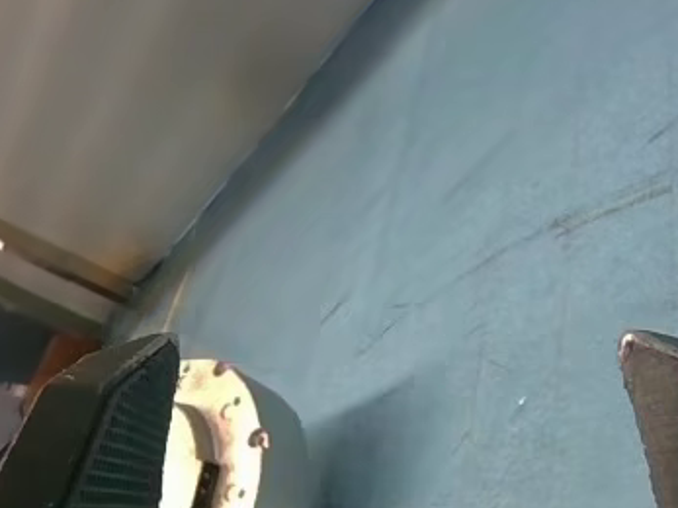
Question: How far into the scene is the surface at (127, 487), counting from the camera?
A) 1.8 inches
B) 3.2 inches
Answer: B) 3.2 inches

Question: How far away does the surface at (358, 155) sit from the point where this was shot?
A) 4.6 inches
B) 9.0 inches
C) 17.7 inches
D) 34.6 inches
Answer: C) 17.7 inches

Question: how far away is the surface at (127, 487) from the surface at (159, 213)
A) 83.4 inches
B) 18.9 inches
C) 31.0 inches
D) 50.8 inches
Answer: C) 31.0 inches

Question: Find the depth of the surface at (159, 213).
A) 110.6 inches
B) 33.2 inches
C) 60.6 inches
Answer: B) 33.2 inches

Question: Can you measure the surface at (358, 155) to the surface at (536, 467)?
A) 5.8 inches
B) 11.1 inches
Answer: B) 11.1 inches

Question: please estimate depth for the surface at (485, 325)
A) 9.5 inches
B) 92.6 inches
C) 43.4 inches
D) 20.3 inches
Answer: A) 9.5 inches

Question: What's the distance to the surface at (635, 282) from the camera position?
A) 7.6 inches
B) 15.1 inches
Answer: A) 7.6 inches

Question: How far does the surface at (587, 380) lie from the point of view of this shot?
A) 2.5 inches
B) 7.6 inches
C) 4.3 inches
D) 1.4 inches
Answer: B) 7.6 inches

